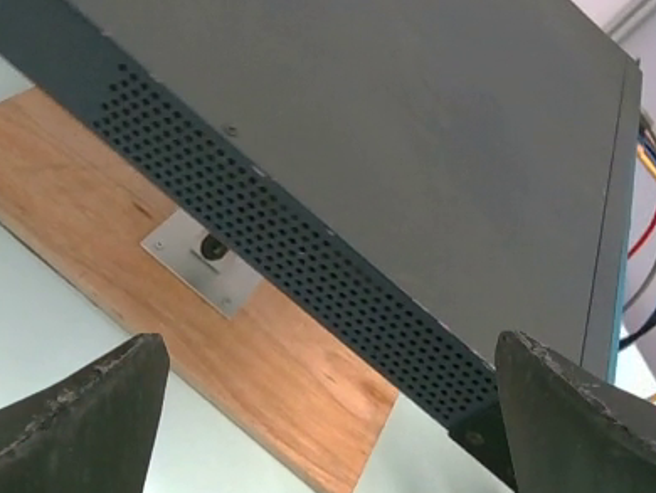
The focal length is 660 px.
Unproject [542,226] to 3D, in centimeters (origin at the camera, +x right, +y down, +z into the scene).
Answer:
(10.6, -1.0, 32.5)

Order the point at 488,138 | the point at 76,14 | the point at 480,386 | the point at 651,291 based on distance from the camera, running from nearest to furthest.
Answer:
the point at 76,14, the point at 480,386, the point at 488,138, the point at 651,291

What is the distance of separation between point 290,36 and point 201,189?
0.087m

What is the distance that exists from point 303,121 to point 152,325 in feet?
1.037

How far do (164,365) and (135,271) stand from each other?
41.3 cm

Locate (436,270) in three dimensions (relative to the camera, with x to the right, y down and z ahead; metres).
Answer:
(0.043, 0.009, 0.260)

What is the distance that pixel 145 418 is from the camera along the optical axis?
0.439 ft

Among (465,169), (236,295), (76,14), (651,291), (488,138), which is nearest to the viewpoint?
(76,14)

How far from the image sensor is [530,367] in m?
0.124

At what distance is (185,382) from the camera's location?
1.730ft

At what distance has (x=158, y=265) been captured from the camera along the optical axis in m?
0.565

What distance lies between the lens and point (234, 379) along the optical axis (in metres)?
0.542

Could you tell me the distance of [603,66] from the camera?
518 mm

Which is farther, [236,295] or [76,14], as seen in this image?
[236,295]

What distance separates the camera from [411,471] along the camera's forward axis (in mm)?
599

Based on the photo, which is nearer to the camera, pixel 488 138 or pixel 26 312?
pixel 488 138

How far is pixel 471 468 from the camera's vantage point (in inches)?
25.24

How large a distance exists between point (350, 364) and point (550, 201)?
32.1 centimetres

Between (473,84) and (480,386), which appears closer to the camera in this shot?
(480,386)

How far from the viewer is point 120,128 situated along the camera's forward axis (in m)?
0.252

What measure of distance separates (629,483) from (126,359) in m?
0.089

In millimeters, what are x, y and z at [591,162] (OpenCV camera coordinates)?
(162, -52, 403)
